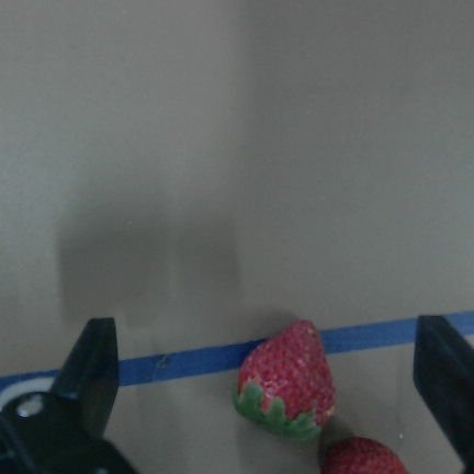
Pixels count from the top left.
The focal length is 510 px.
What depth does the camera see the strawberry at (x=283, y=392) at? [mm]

154

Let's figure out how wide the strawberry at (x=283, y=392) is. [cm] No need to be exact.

3

